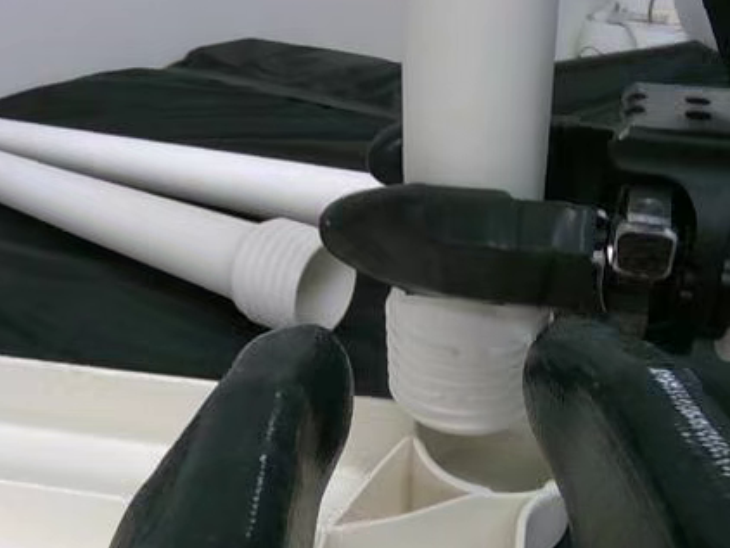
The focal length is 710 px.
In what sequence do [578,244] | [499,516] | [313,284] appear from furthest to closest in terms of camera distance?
[313,284] > [499,516] > [578,244]

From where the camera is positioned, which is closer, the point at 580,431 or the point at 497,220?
the point at 580,431

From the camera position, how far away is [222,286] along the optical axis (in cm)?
35.7

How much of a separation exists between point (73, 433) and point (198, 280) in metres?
0.12

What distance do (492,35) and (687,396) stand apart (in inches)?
4.05

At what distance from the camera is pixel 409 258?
16.0 centimetres

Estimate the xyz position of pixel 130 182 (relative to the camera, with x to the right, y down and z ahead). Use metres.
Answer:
(-0.160, -0.062, 0.486)

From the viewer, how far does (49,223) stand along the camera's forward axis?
1.536 ft

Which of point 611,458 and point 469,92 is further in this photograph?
point 469,92

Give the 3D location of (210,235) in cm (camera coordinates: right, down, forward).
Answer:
(-7.9, -1.9, 36.1)

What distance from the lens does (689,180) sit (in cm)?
14.9

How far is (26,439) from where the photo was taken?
27.6 centimetres

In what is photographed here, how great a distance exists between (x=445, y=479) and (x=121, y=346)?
19.9 cm

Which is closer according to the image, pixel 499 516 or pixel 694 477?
pixel 694 477

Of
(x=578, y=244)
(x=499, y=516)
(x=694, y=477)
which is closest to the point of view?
(x=694, y=477)

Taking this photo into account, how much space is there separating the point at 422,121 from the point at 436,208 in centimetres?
2.1

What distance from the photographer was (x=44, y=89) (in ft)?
2.13

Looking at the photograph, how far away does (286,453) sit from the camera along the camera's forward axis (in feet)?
0.22

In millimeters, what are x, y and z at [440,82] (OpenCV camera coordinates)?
(17, -42, 156)

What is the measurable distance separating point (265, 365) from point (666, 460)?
0.04m

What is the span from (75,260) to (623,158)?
0.36m

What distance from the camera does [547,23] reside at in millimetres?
152

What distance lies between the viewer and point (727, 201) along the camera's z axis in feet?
0.48
